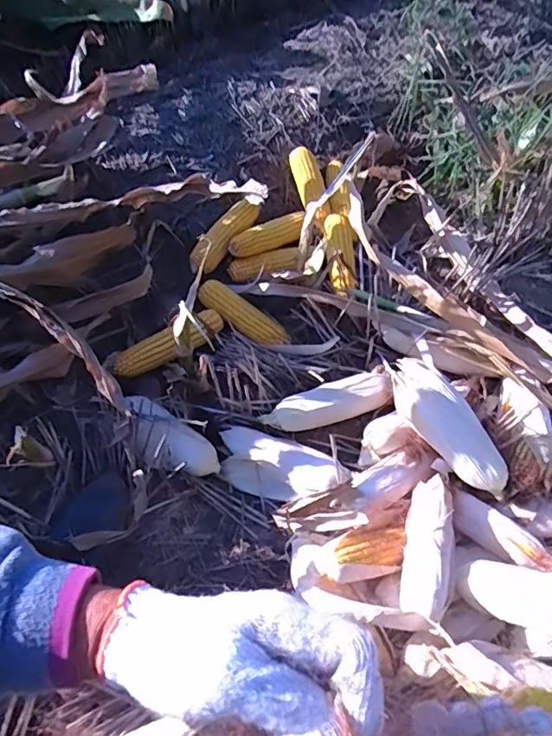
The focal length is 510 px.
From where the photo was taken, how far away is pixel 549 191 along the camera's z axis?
988 millimetres

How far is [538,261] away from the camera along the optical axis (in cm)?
104.2

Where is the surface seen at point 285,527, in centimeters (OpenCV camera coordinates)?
(1.3, 23.6, 76.0)

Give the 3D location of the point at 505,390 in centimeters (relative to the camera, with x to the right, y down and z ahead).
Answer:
(38.6, 3.9, 86.6)

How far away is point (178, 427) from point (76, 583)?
20.19 inches

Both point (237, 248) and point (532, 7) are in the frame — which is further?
point (532, 7)

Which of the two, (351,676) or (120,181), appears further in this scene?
(120,181)

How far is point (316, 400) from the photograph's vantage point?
2.634 feet

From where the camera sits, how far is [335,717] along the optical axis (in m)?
0.227

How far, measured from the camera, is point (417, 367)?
791mm

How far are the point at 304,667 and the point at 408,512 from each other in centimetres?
52.6

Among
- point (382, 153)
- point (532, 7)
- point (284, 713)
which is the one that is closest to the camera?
point (284, 713)

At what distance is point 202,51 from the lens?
119.2 cm

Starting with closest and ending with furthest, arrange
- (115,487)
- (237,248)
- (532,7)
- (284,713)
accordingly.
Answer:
(284,713)
(115,487)
(237,248)
(532,7)

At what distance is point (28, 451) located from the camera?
28.06 inches

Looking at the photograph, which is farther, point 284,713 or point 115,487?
point 115,487

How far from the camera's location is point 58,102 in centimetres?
86.3

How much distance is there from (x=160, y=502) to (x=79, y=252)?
0.396m

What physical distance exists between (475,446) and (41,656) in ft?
2.108

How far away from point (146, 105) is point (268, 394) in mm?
696

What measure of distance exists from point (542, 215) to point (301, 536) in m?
0.772

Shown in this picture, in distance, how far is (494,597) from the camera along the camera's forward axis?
675mm

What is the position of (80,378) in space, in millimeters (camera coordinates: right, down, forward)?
(-328, 18, 861)
